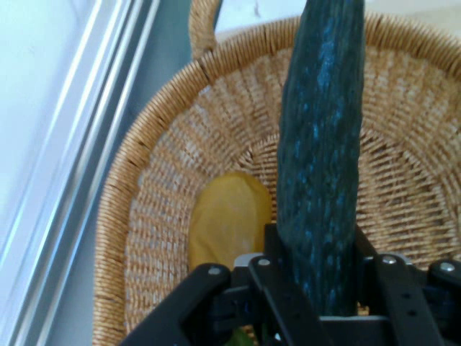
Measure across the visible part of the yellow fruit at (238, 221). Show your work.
True size: about 5.1 cm
Edge pixels: (190, 221), (271, 221)
Size in pixels = 271 - 190 = 81 px
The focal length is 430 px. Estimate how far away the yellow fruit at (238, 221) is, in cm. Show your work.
Depth = focal length * true size / size in pixels = 430 * 5.1 / 81 = 27.1 cm
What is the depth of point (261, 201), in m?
0.28
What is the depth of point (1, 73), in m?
0.46
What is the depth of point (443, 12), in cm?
34.3
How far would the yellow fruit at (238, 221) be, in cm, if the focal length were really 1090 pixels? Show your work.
Depth = focal length * true size / size in pixels = 1090 * 5.1 / 81 = 68.6 cm
